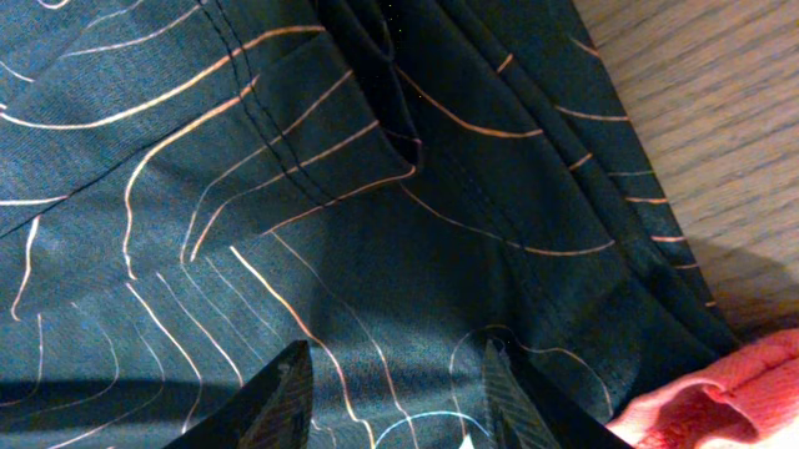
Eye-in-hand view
> Within 3 centimetres, is the end effector aimed at the cloth at (340, 173)?
A. No
B. Yes
A
> What advance is still needed to bring the fingertips level with the cloth at (340, 173)?
1.4 centimetres
